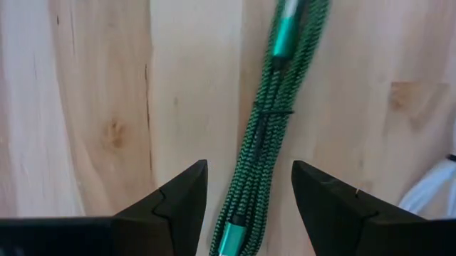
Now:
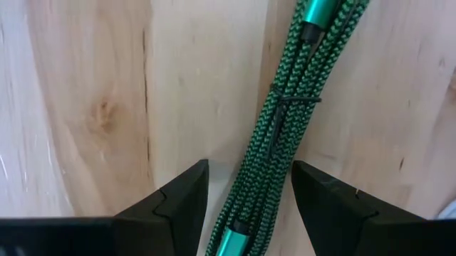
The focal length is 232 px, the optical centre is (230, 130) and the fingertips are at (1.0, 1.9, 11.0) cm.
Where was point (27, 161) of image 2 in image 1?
[48, 172]
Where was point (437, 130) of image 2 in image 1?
[385, 133]
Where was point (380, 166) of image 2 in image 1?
[344, 165]
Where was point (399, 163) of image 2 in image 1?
[359, 163]
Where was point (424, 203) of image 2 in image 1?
[385, 195]
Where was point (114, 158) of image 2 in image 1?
[122, 168]
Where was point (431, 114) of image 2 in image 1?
[379, 121]
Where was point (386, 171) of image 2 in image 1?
[350, 169]
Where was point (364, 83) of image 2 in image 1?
[322, 99]
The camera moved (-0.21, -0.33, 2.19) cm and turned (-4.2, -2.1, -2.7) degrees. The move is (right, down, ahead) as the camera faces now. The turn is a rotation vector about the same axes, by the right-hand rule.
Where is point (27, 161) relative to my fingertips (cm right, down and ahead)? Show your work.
Match in image 1: (48, 172)
Lens distortion: small
Corrected for the turn = (48, 172) rotated by (4.2, 2.1, 2.7) degrees = (62, 146)
Shift in x = 62 - 27 = 35 px
Pixels from centre = 62 - 230 = -168 px
Depth = (focal length · move right - pixels from centre · move ahead) / shift = (232 · (-0.21) - (-168) · 2.19) / 35 = (-48.72 - (-367.92)) / 35 = 319.2 / 35 = 9.1 cm
Right of the camera = (x - centre x) · depth / focal length = (27 - 230) · 9.1 / 232 = -8.0 cm
Down from the camera = (y - centre y) · depth / focal length = (161 - 130) · 9.1 / 232 = 1.2 cm
Offset = (right, down, depth) - fingertips = (-8.0, 1.2, 9.1) - (1.0, 1.9, 11.0) = (-9.0, -0.7, -1.9) cm
Between the fingers? no
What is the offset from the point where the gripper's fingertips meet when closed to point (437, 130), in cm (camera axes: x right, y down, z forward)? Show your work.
Match in image 1: (385, 133)
Lens distortion: small
Corrected for the turn = (385, 133) rotated by (4.2, 2.1, 2.7) degrees = (398, 124)
Shift in x = 398 - 437 = -39 px
Pixels from centre = 398 - 230 = 168 px
Depth = (focal length · move right - pixels from centre · move ahead) / shift = (232 · (-0.21) - 168 · 2.19) / (-39) = (-48.72 - 367.92) / (-39) = -416.64 / (-39) = 10.7 cm
Right of the camera ≈ 9.7 cm
Down from the camera ≈ 0.0 cm
Offset = (right, down, depth) - fingertips = (9.7, 0.0, 10.7) - (1.0, 1.9, 11.0) = (8.7, -1.9, -0.3) cm
Between the fingers? no
